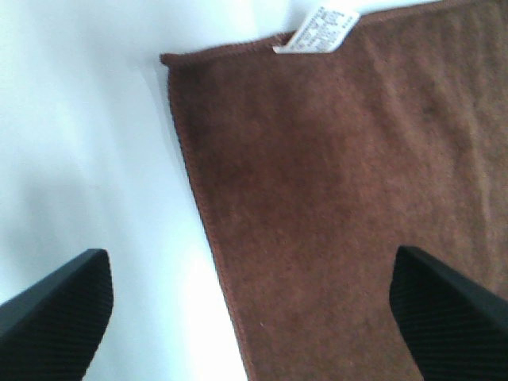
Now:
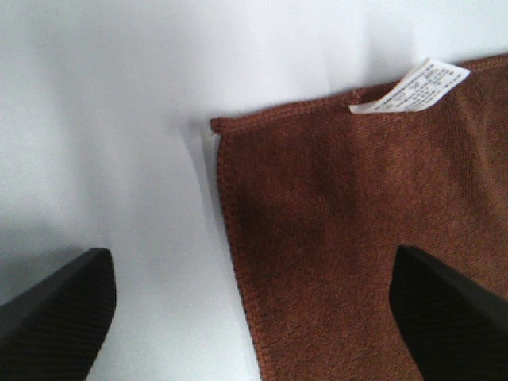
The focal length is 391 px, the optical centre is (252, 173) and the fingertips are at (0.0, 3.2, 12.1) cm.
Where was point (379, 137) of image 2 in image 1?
[300, 74]
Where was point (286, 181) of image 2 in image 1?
[226, 108]
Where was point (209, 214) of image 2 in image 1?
[167, 136]
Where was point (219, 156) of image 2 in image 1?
[169, 84]
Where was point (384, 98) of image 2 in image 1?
[294, 37]
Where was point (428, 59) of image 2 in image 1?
[319, 4]
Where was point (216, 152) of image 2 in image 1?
[167, 82]
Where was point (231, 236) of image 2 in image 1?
[188, 161]
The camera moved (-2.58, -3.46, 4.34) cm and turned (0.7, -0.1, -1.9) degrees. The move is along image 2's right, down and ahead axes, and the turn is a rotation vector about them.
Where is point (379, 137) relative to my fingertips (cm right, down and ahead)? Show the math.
Same point in image 1: (300, 74)
Lens distortion: small
Corrected for the turn = (300, 74) rotated by (-0.7, 0.1, 1.9) degrees = (304, 81)
Parallax in x = 304 - 379 = -75 px
Pixels from centre = 304 - 252 = 52 px
Depth = (focal length · move right - pixels from centre · move ahead) / parallax = (391 · (-2.58) - 52 · 4.34) / (-75) = (-1008.78 - 225.68) / (-75) = -1234.46 / (-75) = 16.5 cm
Right of the camera = (x - centre x) · depth / focal length = (379 - 252) · 16.5 / 391 = 5.4 cm
Down from the camera = (y - centre y) · depth / focal length = (137 - 173) · 16.5 / 391 = -1.5 cm
From the fingertips = (right, down, depth) - fingertips = (5.4, -1.5, 16.5) - (0.0, 3.2, 12.1) = (5.4, -4.7, 4.4) cm
Between the fingers? no
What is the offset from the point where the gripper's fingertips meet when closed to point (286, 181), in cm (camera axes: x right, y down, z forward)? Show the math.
Same point in image 1: (226, 108)
Lens distortion: small
Corrected for the turn = (226, 108) rotated by (-0.7, 0.1, 1.9) degrees = (229, 112)
Parallax in y = 112 - 181 = -69 px
Pixels from centre = 112 - 173 = -61 px
Depth = (focal length · move down - pixels from centre · move ahead) / parallax = (391 · (-3.46) - (-61) · 4.34) / (-69) = (-1352.86 - (-264.74)) / (-69) = -1088.12 / (-69) = 15.8 cm
Right of the camera = (x - centre x) · depth / focal length = (286 - 252) · 15.8 / 391 = 1.4 cm
Down from the camera = (y - centre y) · depth / focal length = (181 - 173) · 15.8 / 391 = 0.3 cm
From the fingertips = (right, down, depth) - fingertips = (1.4, 0.3, 15.8) - (0.0, 3.2, 12.1) = (1.4, -2.9, 3.7) cm
Between the fingers? no
